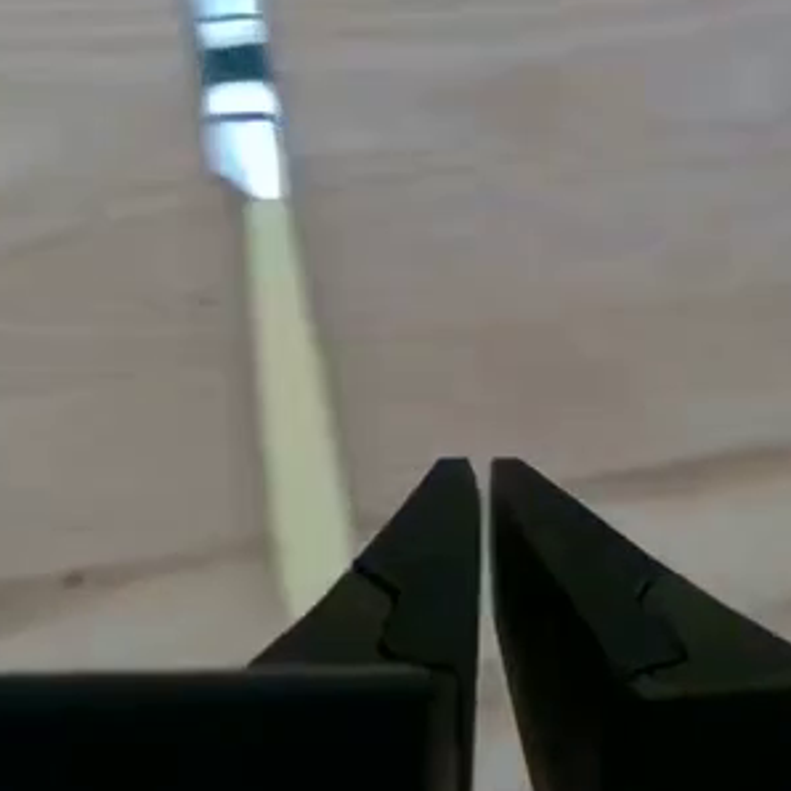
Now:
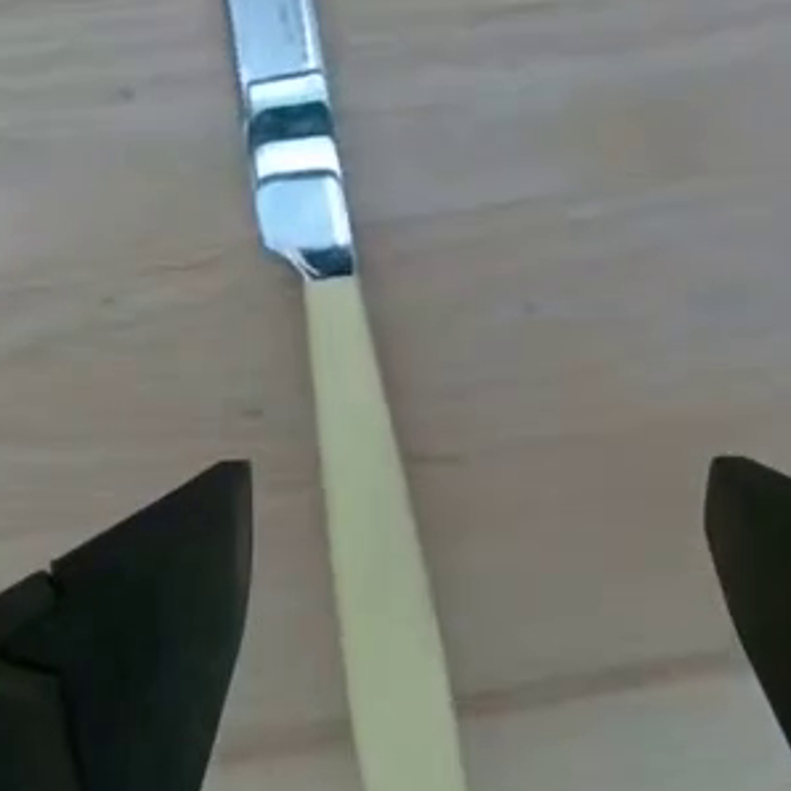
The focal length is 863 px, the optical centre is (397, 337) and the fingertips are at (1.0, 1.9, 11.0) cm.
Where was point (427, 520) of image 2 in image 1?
[335, 381]
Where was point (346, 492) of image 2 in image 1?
[276, 358]
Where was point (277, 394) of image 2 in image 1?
[225, 287]
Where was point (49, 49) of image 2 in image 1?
[45, 9]
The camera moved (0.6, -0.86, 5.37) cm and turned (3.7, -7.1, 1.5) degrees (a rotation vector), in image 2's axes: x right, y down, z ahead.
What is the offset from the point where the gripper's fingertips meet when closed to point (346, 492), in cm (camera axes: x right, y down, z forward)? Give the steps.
Same point in image 1: (276, 358)
Lens distortion: small
With the camera's turn undone = (276, 358) rotated by (-3.7, 7.1, -1.5) degrees = (385, 415)
Parallax in y = 415 − 492 = -77 px
Pixels from centre = 415 − 337 = 78 px
Depth = (focal length × move down − pixels from centre × move ahead) ÷ parallax = (863 × (-0.86) − 78 × 5.37) ÷ (-77) = (-742.18 − 418.86) ÷ (-77) = -1161.04 ÷ (-77) = 15.1 cm
Right of the camera = (x − centre x) × depth ÷ focal length = (346 − 397) × 15.1 ÷ 863 = -0.9 cm
Down from the camera = (y − centre y) × depth ÷ focal length = (492 − 337) × 15.1 ÷ 863 = 2.7 cm
From the fingertips = (right, down, depth) − fingertips = (-0.9, 2.7, 15.1) − (1.0, 1.9, 11.0) = (-1.9, 0.8, 4.1) cm
Would the fingertips close on that exact spot? no
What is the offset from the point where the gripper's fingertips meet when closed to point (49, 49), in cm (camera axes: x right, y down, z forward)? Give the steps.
Same point in image 1: (45, 9)
Lens distortion: small
With the camera's turn undone = (45, 9) rotated by (-3.7, 7.1, -1.5) degrees = (163, 91)
Parallax in x = 163 − 49 = 114 px
Pixels from centre = 163 − 397 = -234 px
Depth = (focal length × move right − pixels from centre × move ahead) ÷ parallax = (863 × 0.6 − (-234) × 5.37) ÷ 114 = (517.8 − (-1256.58)) ÷ 114 = 1774.38 ÷ 114 = 15.6 cm
Right of the camera = (x − centre x) × depth ÷ focal length = (49 − 397) × 15.6 ÷ 863 = -6.3 cm
Down from the camera = (y − centre y) × depth ÷ focal length = (49 − 337) × 15.6 ÷ 863 = -5.2 cm
From the fingertips = (right, down, depth) − fingertips = (-6.3, -5.2, 15.6) − (1.0, 1.9, 11.0) = (-7.3, -7.1, 4.6) cm
Would the fingertips close on that exact spot? no
